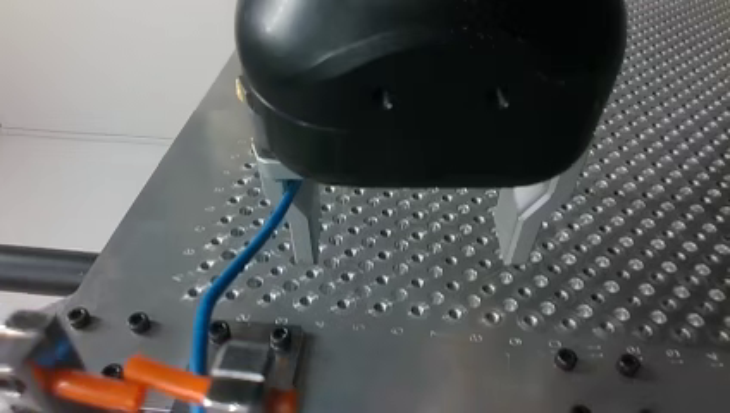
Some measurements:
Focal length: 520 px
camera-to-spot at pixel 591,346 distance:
267 millimeters
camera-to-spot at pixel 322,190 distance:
356 millimeters
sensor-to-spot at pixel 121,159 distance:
1560 millimeters
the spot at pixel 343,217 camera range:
338 millimeters
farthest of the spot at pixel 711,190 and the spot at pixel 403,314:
the spot at pixel 711,190
